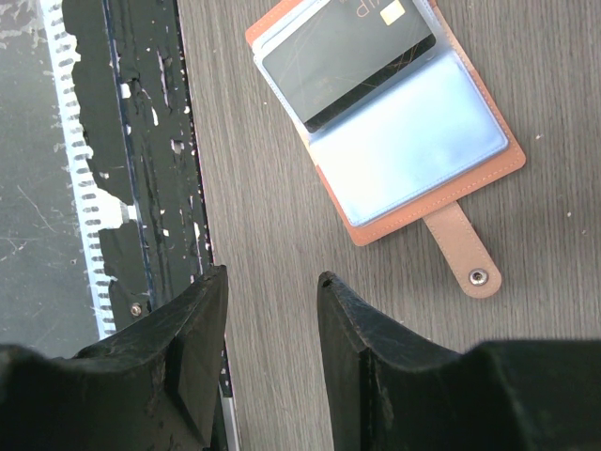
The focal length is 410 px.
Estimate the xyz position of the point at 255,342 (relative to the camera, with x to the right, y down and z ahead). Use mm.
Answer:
(-34, 87, 301)

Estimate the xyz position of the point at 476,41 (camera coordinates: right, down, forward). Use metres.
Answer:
(0.096, -0.100, 0.227)

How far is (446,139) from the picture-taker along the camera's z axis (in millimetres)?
229

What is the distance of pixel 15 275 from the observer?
376 mm

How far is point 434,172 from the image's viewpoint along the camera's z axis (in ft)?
0.763

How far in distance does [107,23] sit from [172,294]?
215 mm

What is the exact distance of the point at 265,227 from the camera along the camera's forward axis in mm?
286

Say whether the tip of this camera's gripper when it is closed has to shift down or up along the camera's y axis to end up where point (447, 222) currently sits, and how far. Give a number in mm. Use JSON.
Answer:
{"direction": "up", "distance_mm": 22}

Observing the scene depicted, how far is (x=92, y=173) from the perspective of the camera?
0.326 m

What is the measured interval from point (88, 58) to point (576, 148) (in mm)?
337

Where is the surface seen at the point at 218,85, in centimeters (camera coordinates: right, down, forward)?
(-5.8, -9.8, 28.2)

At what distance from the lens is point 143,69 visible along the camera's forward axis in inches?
11.78

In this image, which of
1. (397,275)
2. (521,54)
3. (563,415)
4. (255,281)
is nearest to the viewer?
(563,415)

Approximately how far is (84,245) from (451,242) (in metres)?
0.292

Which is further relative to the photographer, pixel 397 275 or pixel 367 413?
pixel 397 275

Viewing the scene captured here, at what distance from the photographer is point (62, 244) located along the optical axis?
349mm

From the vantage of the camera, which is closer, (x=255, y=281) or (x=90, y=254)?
(x=255, y=281)

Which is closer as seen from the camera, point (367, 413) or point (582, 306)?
point (367, 413)

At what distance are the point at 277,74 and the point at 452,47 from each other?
97mm

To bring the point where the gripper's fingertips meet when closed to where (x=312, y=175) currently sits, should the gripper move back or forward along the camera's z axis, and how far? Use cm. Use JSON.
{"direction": "forward", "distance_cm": 12.0}

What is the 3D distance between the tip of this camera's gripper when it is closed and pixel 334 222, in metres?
0.126

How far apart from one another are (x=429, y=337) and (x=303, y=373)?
9.3 cm

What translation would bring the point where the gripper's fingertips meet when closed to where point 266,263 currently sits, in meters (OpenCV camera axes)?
(-0.014, 0.007, 0.140)

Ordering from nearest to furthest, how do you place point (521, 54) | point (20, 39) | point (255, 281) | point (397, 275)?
point (521, 54), point (397, 275), point (255, 281), point (20, 39)

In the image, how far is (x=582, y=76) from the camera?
0.214 metres

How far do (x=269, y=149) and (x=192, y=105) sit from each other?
69 mm

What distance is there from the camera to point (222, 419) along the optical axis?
0.321 meters
